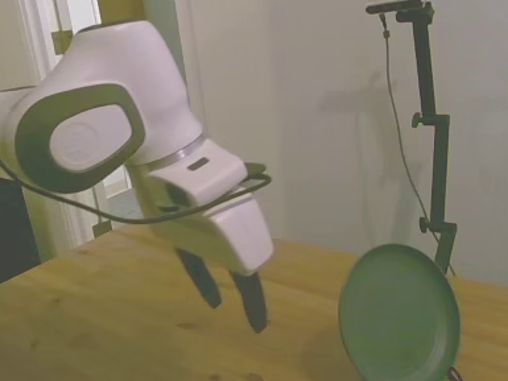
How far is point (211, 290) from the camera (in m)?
0.64
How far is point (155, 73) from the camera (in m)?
0.48
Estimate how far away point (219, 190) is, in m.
0.48
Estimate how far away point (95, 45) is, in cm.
46.3
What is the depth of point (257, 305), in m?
0.56
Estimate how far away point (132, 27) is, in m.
0.47
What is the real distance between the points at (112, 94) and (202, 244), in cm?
18.6
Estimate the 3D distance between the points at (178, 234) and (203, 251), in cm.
4.5
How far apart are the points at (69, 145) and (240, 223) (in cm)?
16.8
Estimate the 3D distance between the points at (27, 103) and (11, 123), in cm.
2.5
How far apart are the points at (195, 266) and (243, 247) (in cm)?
15.5
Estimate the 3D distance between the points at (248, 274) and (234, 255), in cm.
5.9
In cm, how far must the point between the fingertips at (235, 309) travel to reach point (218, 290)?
4.2
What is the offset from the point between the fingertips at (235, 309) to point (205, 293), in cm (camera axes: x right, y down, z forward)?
-3.6, -1.2, 2.3
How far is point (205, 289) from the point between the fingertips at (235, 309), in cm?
4.6
